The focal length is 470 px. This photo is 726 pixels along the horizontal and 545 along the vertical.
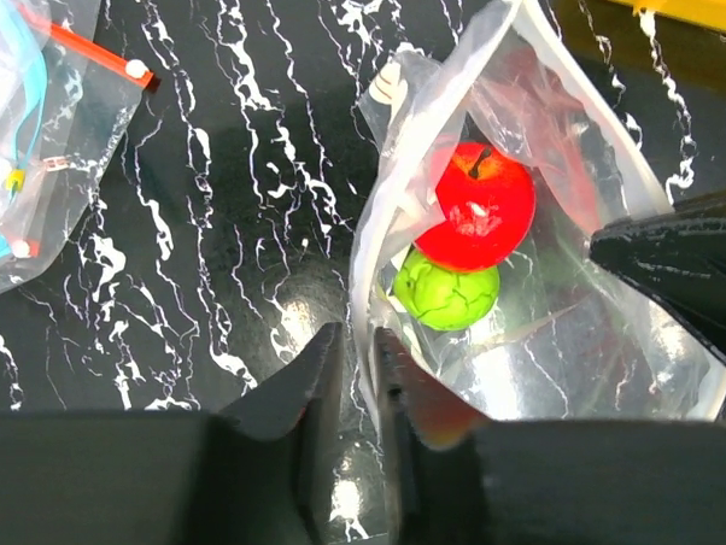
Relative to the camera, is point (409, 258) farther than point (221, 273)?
No

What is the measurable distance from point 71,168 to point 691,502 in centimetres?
46.8

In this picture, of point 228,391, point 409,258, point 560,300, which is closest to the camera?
point 409,258

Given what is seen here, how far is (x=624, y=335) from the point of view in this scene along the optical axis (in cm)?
37.3

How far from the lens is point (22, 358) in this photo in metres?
0.417

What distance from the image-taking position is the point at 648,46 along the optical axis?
365 millimetres

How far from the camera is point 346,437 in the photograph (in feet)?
1.297

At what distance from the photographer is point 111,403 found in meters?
0.412

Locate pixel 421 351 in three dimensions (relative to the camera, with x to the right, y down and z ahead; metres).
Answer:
(0.048, 0.064, 0.384)

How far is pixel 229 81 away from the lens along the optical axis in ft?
1.290

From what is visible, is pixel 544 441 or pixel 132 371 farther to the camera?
pixel 132 371

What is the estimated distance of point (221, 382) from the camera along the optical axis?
403 millimetres

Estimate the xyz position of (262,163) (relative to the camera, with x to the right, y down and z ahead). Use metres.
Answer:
(-0.084, -0.091, 0.393)

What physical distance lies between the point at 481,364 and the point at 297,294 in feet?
0.534

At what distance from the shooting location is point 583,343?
0.376m

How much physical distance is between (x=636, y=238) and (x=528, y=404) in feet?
0.891

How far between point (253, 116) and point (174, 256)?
0.448 ft

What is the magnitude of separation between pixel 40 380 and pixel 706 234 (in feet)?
1.614

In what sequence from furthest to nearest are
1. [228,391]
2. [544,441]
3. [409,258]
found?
1. [228,391]
2. [409,258]
3. [544,441]

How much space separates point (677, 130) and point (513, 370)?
22.9 cm

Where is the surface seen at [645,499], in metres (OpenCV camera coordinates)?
(0.019, 0.015, 0.031)

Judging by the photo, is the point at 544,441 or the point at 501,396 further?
the point at 501,396

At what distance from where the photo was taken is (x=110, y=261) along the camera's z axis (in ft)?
1.336
